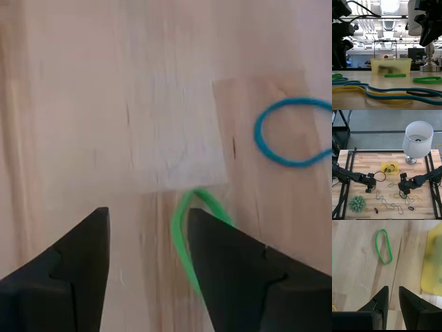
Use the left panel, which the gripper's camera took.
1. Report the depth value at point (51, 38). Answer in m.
About 0.143 m from the camera.
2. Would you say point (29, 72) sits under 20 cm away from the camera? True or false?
True.
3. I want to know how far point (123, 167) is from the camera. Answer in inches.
Maybe 5.4 in.
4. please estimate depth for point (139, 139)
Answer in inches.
About 5.5 in from the camera.
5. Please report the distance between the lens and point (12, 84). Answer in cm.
It's about 13.8 cm away.
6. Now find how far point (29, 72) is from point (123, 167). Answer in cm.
Roughly 6.7 cm in a straight line.
